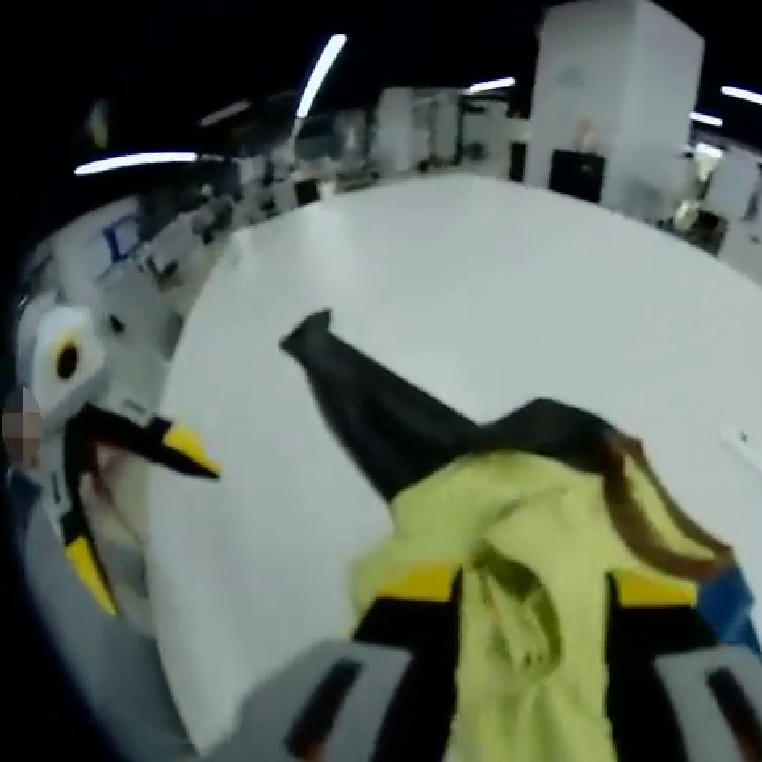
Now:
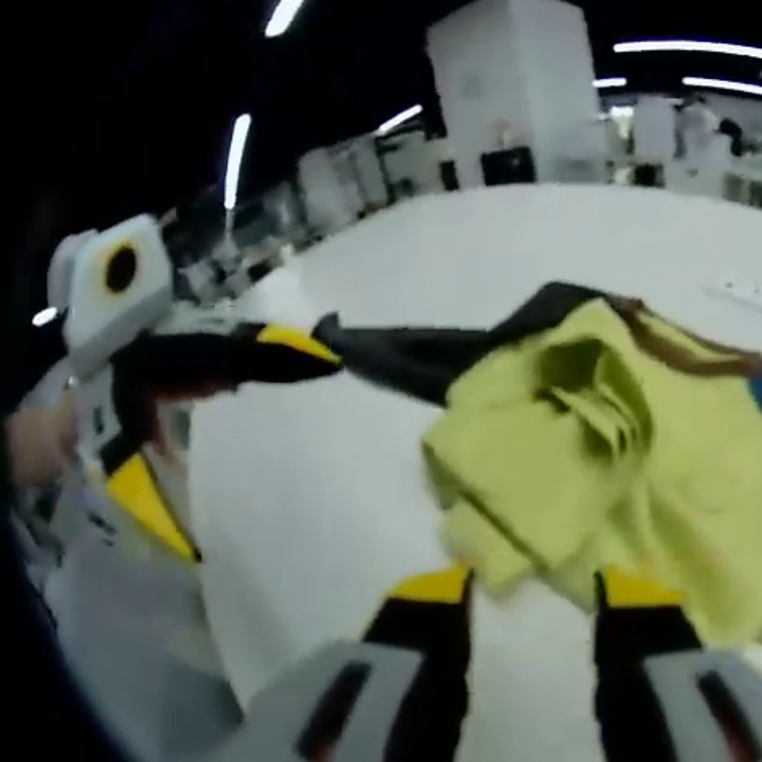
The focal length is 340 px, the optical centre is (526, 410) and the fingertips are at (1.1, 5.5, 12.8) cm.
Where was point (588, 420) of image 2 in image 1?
[503, 633]
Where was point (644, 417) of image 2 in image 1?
[556, 646]
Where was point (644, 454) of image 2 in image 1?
[546, 673]
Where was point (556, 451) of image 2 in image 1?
[469, 638]
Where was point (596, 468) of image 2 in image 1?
[500, 669]
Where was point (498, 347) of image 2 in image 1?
[462, 457]
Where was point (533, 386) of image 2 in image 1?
[473, 550]
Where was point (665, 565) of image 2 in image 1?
[526, 751]
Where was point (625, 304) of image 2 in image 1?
[617, 445]
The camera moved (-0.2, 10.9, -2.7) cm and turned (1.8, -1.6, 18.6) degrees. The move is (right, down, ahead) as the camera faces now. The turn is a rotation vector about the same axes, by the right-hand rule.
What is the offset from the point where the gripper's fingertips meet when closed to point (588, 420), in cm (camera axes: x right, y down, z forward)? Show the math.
Match in image 1: (503, 633)
Lens distortion: too large to triangulate
Estimated depth: about 17.2 cm
Right of the camera = (x - centre x) * depth / focal length = (588 - 526) * 17.2 / 340 = 3.1 cm
Down from the camera = (y - centre y) * depth / focal length = (420 - 410) * 17.2 / 340 = 0.5 cm
From the fingertips = (right, down, depth) - fingertips = (3.1, 0.5, 17.2) - (1.1, 5.5, 12.8) = (2.0, -5.0, 4.4) cm
Between the fingers? no
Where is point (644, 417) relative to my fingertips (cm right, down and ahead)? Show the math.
Match in image 1: (556, 646)
Lens distortion: too large to triangulate
Estimated depth: about 16.2 cm
Right of the camera: about 5.9 cm
Down from the camera: about 0.3 cm
From the fingertips = (right, down, depth) - fingertips = (5.9, 0.3, 16.2) - (1.1, 5.5, 12.8) = (4.8, -5.2, 3.4) cm
Between the fingers? no
